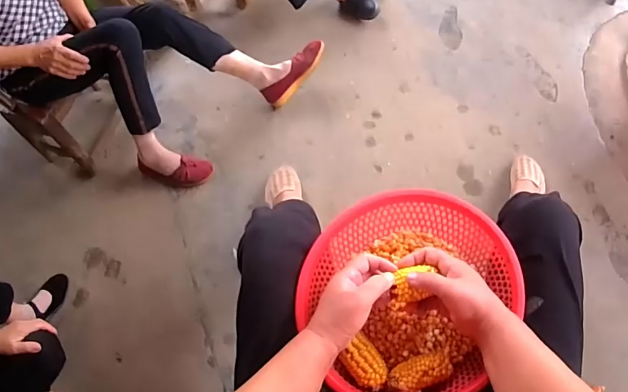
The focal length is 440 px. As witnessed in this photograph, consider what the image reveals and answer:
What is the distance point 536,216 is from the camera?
1.950ft

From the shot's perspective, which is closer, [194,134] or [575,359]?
[575,359]

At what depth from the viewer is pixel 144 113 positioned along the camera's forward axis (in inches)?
42.10

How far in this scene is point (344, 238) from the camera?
64.2 cm

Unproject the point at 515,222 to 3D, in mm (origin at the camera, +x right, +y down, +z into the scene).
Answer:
(304, 47, 618)

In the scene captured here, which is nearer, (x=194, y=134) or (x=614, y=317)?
(x=614, y=317)

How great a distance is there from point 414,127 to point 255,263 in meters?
0.786

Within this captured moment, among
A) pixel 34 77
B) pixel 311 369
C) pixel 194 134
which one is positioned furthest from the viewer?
pixel 194 134

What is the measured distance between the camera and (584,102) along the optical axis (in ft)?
3.991

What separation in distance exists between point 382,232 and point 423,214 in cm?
6.7

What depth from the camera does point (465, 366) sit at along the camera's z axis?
55.9 centimetres

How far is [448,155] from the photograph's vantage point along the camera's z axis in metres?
1.173

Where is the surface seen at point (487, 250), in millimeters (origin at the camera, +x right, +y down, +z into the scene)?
(248, 83, 596)

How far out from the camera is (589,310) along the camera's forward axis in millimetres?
1002

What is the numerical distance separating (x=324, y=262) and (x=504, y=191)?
666mm

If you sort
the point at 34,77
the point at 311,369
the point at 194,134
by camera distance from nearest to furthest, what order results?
the point at 311,369
the point at 34,77
the point at 194,134

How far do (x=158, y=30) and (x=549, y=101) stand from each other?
1.208 m

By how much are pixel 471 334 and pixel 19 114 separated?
52.43 inches

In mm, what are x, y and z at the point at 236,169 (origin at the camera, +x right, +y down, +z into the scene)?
(-220, -73, 1244)

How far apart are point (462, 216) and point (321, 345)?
11.15 inches

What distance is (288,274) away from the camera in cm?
58.1

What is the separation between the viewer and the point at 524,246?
1.858 feet

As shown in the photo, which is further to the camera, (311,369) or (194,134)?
(194,134)
